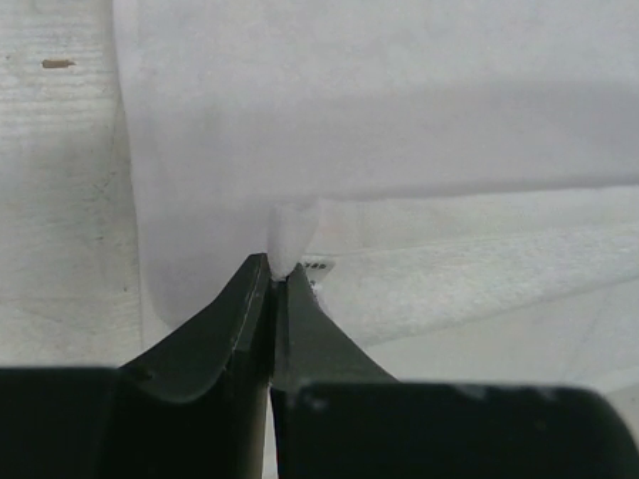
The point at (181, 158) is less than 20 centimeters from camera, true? No
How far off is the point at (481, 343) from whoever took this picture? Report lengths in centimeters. 33.4
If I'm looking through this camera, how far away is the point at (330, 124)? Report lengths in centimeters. 27.6
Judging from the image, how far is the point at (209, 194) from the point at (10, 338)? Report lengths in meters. 0.108
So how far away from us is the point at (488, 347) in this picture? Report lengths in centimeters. 33.6
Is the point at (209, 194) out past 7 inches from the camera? Yes
